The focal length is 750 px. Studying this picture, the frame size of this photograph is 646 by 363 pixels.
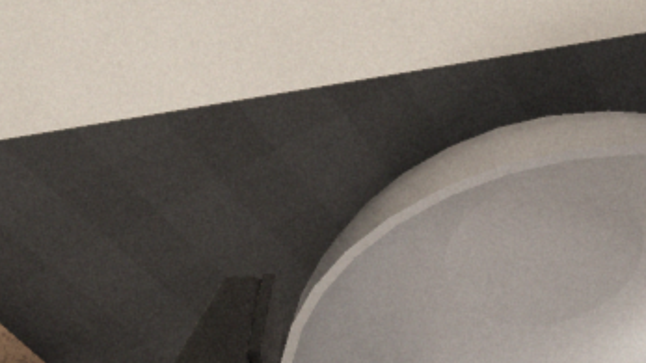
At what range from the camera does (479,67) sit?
223 millimetres

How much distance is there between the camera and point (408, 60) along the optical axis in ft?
0.729

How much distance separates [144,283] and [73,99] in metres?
0.078

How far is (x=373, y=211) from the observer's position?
0.192m

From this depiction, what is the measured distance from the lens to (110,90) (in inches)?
9.20

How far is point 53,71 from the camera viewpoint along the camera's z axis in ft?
0.757

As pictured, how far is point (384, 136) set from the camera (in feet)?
0.786

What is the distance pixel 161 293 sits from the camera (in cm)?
28.6

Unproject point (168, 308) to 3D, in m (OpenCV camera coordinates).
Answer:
(-0.057, 0.048, 0.291)

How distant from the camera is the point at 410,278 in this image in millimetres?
268

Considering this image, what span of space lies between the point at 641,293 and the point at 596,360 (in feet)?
0.113

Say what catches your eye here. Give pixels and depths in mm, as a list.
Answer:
- bowl [555, 319]: 282 mm

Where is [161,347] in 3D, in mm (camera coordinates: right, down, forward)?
(-63, 65, 305)
